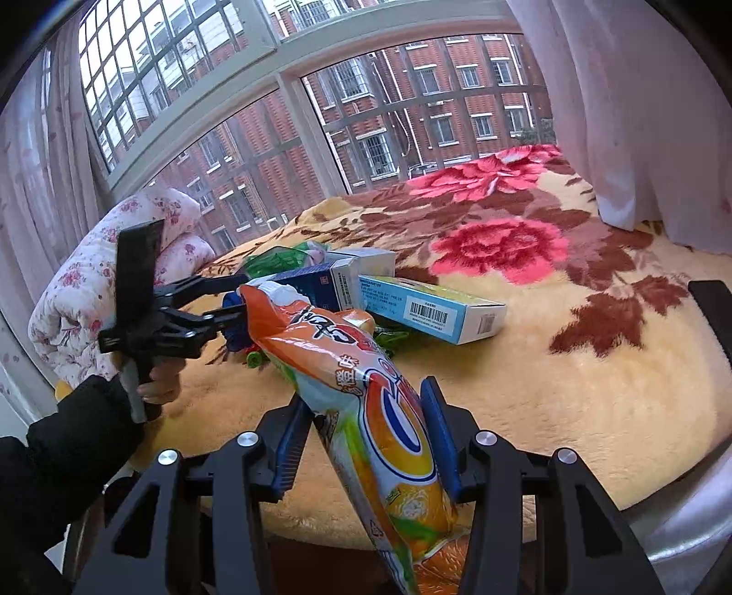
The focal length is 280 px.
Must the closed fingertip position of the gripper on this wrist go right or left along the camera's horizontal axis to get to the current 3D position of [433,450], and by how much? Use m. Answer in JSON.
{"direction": "right", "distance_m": 0.021}

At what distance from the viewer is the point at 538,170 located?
1.565 feet

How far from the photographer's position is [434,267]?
37.1cm

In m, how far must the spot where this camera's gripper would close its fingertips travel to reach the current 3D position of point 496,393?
0.109

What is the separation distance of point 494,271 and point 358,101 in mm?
637

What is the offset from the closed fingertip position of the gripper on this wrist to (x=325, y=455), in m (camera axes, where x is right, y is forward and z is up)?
(-0.033, 0.061, -0.066)

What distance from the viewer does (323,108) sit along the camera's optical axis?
591 millimetres

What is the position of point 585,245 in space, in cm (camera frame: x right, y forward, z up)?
(30.1, 29.5, 10.1)

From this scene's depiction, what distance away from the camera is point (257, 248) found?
67.8cm

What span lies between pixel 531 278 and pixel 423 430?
280 mm

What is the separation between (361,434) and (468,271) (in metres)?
0.303

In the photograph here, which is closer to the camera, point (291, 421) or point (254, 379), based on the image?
point (291, 421)

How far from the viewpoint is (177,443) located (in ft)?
0.797

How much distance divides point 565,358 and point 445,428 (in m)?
0.161

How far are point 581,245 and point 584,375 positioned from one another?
0.242 metres

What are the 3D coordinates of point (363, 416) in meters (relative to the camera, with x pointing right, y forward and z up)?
(-0.002, 0.086, -0.031)

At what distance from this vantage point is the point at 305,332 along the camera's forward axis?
4.15 inches

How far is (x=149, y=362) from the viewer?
205mm

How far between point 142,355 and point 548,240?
491 millimetres

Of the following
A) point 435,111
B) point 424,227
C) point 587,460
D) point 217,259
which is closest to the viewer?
point 587,460

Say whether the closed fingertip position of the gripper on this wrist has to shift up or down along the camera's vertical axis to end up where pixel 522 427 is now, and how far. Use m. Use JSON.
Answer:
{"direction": "down", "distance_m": 0.035}

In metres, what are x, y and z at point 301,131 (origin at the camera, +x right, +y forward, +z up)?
(-0.165, 0.565, 0.456)

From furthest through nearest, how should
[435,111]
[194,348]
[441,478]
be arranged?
[435,111]
[194,348]
[441,478]

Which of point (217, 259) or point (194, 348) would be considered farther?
point (217, 259)

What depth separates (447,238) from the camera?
0.413 m

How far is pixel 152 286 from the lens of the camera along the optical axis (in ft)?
0.621

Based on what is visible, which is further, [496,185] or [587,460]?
[496,185]
